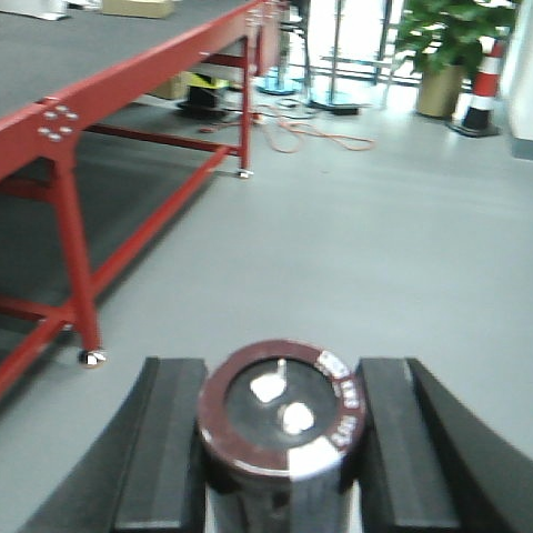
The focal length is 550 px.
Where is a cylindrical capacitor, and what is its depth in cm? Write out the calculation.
Pixel: (282, 408)
Endpoints: (201, 436), (361, 436)
Span in pixels = 361 - 201 = 160 px
Actual span: about 2.8 cm
Depth = focal length * actual span / span in pixels = 550 * 2.8 / 160 = 9.6 cm
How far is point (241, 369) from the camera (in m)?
0.106
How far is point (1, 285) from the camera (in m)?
1.886
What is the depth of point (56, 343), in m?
1.667
